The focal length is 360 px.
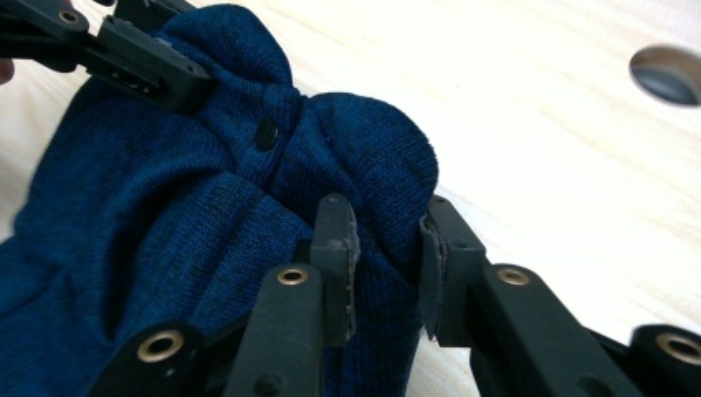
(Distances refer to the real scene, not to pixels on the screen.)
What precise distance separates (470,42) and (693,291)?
0.594 feet

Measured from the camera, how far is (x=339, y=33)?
0.813 ft

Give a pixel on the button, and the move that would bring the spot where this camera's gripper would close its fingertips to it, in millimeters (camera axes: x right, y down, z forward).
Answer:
(267, 131), offset (-34, -27, -3)

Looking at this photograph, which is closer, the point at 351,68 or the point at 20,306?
the point at 20,306

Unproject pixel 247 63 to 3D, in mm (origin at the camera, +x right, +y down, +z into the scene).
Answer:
(-33, -43, 114)

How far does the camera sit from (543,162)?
19.4cm

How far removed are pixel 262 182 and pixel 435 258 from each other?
0.058 metres

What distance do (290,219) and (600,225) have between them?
160 millimetres

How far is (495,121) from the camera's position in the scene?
207 mm

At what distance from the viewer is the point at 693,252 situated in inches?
6.60

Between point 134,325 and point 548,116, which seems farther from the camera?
point 548,116

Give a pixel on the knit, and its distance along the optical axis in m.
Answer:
(381, 156), 0.089 m

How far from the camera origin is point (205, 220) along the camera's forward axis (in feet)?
0.337

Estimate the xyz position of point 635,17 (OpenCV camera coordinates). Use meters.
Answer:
(0.193, -0.122, 0.242)

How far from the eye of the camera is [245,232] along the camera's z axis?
99mm

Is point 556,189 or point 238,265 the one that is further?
point 556,189

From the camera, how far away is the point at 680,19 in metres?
0.239

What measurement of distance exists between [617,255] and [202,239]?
0.596 feet

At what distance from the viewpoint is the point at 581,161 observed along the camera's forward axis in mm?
193

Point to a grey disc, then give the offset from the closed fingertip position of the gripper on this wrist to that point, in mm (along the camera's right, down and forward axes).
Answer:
(667, 75), offset (188, -83, 109)
